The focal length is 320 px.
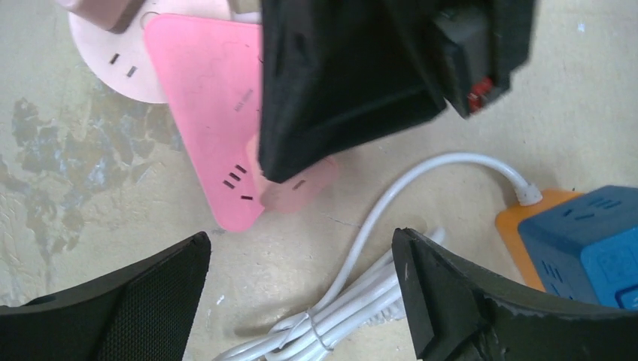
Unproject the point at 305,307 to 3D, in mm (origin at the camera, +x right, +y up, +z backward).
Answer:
(-14, -93, -241)

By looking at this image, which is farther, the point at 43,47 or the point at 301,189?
the point at 43,47

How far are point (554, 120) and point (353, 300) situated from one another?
181 mm

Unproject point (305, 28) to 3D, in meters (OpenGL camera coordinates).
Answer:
(-0.005, 0.037, -0.077)

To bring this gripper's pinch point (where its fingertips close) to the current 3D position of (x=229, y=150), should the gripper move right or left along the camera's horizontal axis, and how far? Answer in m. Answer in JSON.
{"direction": "left", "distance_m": 0.050}

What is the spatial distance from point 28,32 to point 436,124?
32.3 cm

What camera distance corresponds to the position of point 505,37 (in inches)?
3.15

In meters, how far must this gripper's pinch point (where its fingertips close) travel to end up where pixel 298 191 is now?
0.056

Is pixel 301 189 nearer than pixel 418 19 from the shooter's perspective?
No

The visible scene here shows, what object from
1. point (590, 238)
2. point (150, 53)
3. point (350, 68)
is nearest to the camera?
point (350, 68)

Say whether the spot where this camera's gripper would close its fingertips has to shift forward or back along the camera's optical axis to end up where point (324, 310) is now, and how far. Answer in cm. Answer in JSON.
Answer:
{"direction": "forward", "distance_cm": 6.5}

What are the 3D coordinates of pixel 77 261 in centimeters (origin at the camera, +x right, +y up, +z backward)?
(-19.9, -6.3, -25.8)

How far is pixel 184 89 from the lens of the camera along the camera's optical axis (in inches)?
7.21

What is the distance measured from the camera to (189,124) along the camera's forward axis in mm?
189

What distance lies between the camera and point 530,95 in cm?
21.8

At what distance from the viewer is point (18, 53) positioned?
255mm

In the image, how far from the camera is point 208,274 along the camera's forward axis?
0.247 metres

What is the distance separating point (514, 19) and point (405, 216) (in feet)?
0.548

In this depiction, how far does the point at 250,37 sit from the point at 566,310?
0.183 m

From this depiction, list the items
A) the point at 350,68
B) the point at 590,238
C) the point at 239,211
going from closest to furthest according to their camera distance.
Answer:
the point at 350,68 < the point at 590,238 < the point at 239,211

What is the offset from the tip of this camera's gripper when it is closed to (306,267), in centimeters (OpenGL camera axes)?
(-0.5, -3.8, -9.1)

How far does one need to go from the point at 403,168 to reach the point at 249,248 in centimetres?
12.8

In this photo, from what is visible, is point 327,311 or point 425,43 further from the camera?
point 327,311

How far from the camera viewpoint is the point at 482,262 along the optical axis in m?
0.226

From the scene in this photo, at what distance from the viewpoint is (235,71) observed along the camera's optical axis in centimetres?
18.5

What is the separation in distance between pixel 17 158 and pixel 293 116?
11.13 inches

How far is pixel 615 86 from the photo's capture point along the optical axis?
21.3 centimetres
